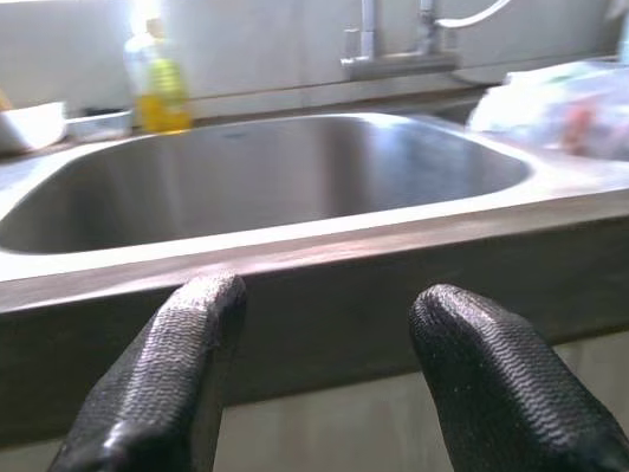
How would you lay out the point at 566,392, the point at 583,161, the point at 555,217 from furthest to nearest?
1. the point at 583,161
2. the point at 555,217
3. the point at 566,392

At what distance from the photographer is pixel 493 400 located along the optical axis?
0.226ft

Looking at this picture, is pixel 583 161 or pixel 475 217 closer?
pixel 475 217

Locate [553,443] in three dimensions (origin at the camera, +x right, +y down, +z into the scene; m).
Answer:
(0.029, 0.025, 0.058)

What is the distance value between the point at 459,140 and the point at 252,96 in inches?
13.82

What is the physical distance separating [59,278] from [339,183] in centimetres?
49.6

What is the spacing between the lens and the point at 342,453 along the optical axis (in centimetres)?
31.2

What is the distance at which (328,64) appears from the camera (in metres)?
0.740

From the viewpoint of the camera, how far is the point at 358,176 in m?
0.683

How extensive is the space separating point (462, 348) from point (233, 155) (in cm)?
64.4

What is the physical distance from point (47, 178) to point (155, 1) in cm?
30.1

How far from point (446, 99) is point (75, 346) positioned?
2.088 ft

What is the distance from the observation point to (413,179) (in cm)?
60.8

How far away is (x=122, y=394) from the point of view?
2.33 inches

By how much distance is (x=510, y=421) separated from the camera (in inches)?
2.55

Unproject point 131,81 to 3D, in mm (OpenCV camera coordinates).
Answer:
(-252, -214, 657)

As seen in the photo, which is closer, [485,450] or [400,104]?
[485,450]

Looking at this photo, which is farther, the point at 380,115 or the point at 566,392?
the point at 380,115

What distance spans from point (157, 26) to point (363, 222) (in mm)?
500

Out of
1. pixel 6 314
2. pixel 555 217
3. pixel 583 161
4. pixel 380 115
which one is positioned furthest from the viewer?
pixel 380 115

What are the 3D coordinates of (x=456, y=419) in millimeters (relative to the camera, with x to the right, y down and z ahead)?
(24, 31, 81)

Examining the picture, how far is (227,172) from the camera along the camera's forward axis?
69.9cm

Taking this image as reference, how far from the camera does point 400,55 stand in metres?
0.651
